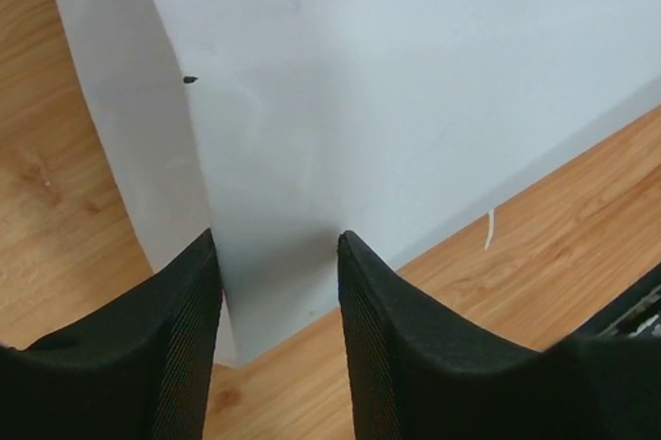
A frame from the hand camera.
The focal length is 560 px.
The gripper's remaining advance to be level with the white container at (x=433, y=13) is 3.8 centimeters.
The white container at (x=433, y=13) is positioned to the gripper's right.
